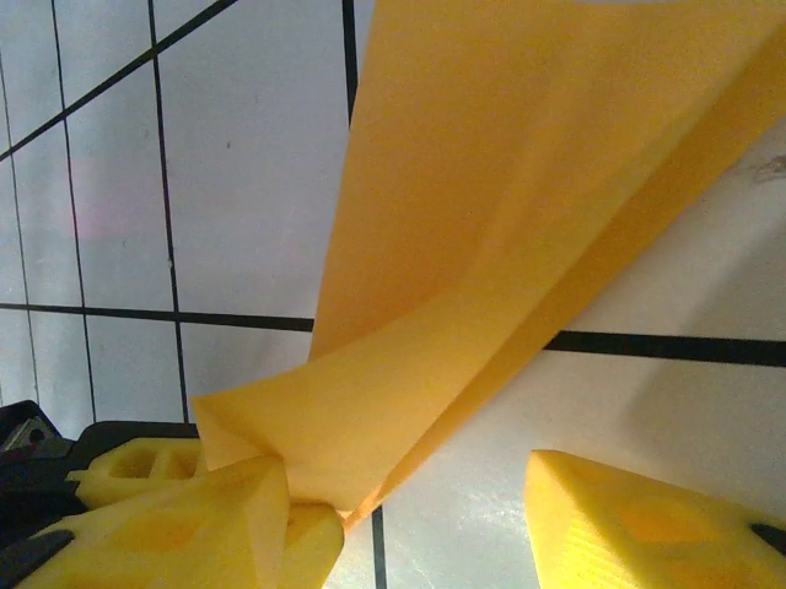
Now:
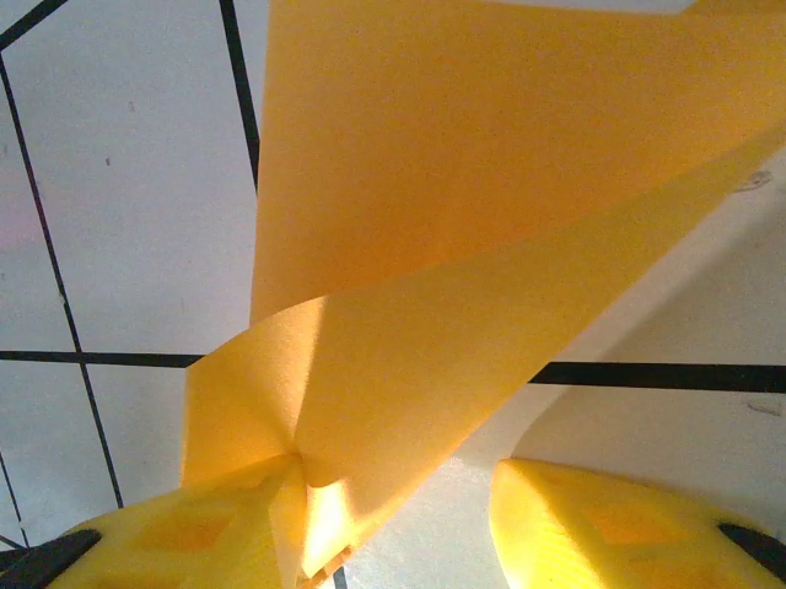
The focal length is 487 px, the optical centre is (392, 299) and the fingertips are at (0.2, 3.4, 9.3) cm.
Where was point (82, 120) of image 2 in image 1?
[214, 110]
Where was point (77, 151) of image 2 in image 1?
[205, 136]
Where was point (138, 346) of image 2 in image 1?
[226, 309]
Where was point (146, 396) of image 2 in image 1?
[226, 353]
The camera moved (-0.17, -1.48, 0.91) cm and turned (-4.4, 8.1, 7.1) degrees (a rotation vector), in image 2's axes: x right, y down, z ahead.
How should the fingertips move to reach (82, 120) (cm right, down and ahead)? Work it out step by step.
In image 1: (214, 110)
Lens distortion: small
Without the rotation = (214, 110) rotated by (4.4, -8.1, -7.1) degrees = (96, 81)
Parallax in y = 81 - 120 = -39 px
Pixels from centre = 81 - 299 = -218 px
Depth = (focal length · move down - pixels from centre · move ahead) / parallax = (487 · (-1.48) - (-218) · 0.91) / (-39) = (-720.76 - (-198.38)) / (-39) = -522.38 / (-39) = 13.4 cm
Right of the camera = (x - centre x) · depth / focal length = (82 - 392) · 13.4 / 487 = -8.5 cm
Down from the camera = (y - centre y) · depth / focal length = (120 - 299) · 13.4 / 487 = -4.9 cm
Offset = (right, down, depth) - fingertips = (-8.5, -4.9, 13.4) - (0.2, 3.4, 9.3) = (-8.7, -8.3, 4.1) cm
Would closing now pinch that exact spot? no
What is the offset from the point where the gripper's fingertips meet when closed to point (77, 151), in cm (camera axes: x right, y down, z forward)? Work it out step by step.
In image 1: (205, 136)
Lens distortion: small
Without the rotation = (205, 136) rotated by (4.4, -8.1, -7.1) degrees = (90, 111)
Parallax in y = 111 - 151 = -40 px
Pixels from centre = 111 - 299 = -188 px
Depth = (focal length · move down - pixels from centre · move ahead) / parallax = (487 · (-1.48) - (-188) · 0.91) / (-40) = (-720.76 - (-171.08)) / (-40) = -549.68 / (-40) = 13.7 cm
Right of the camera = (x - centre x) · depth / focal length = (77 - 392) · 13.7 / 487 = -8.9 cm
Down from the camera = (y - centre y) · depth / focal length = (151 - 299) · 13.7 / 487 = -4.2 cm
Offset = (right, down, depth) - fingertips = (-8.9, -4.2, 13.7) - (0.2, 3.4, 9.3) = (-9.1, -7.6, 4.4) cm
Would closing now pinch that exact spot? no
